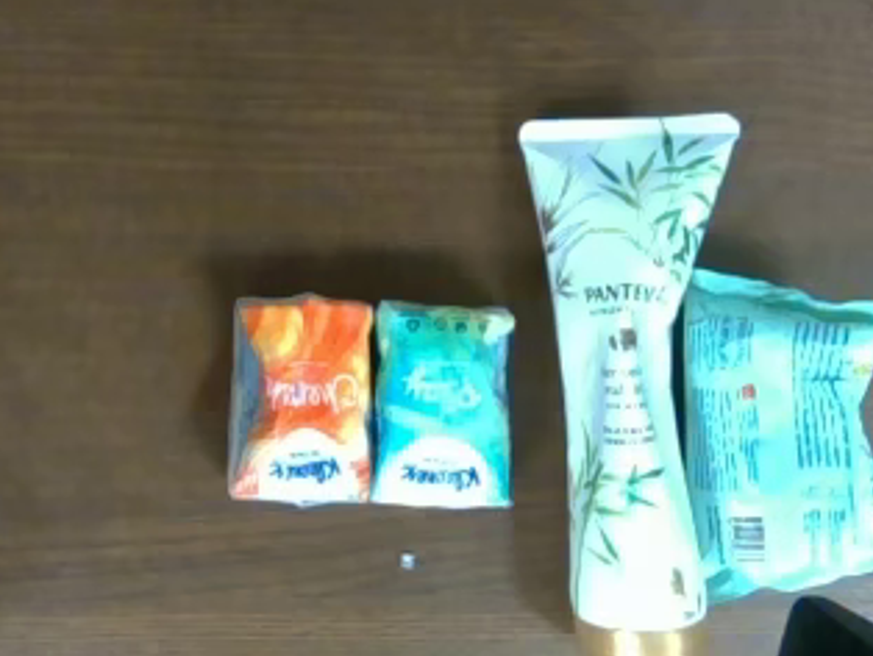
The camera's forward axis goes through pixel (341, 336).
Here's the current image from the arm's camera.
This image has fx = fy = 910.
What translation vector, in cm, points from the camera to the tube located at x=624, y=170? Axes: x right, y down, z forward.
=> (10.1, -5.9, 32.1)
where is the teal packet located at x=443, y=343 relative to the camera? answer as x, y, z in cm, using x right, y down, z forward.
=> (3.7, 0.3, 32.5)
